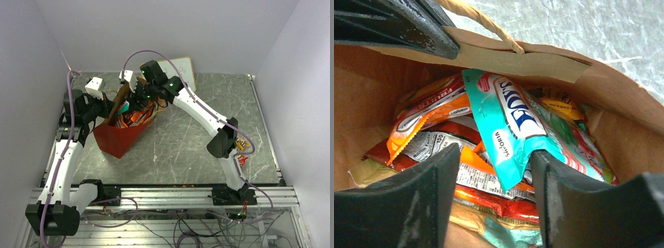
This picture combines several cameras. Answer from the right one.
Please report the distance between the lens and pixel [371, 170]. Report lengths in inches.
7.5
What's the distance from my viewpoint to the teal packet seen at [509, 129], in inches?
5.7
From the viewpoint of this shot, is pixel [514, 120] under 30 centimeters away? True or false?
true
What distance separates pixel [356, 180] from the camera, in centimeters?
17.3
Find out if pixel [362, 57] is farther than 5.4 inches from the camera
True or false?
true
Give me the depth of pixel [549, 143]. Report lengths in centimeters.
13.1
